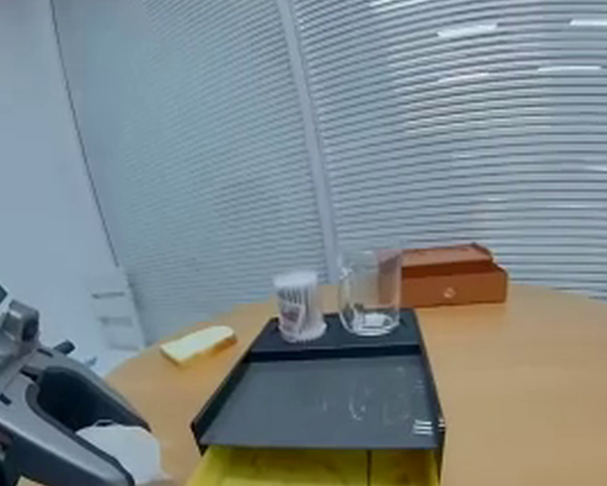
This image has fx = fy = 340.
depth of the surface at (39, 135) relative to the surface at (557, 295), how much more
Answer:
79 cm
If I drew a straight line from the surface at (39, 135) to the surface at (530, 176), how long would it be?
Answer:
191 cm
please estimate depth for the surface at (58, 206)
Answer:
150 cm
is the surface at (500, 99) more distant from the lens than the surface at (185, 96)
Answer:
no
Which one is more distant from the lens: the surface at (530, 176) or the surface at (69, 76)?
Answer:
the surface at (69, 76)
